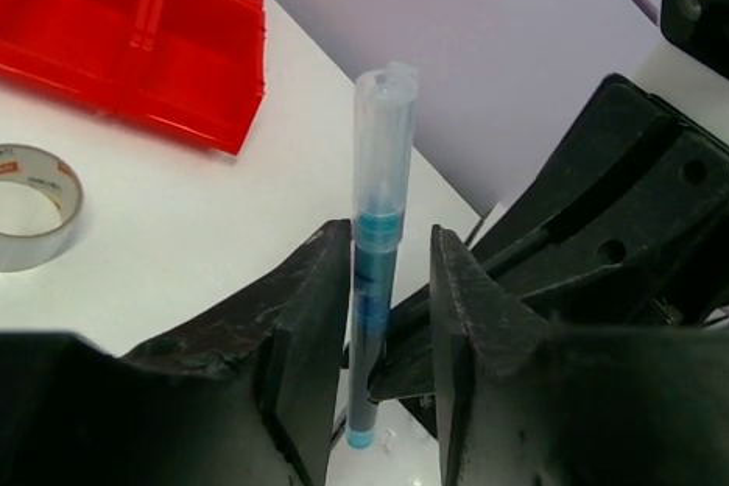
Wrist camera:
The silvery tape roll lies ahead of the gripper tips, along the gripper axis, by 8.5 inches.
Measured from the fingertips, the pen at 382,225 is 0.8 inches away.
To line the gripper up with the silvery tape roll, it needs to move 11.4 inches left.
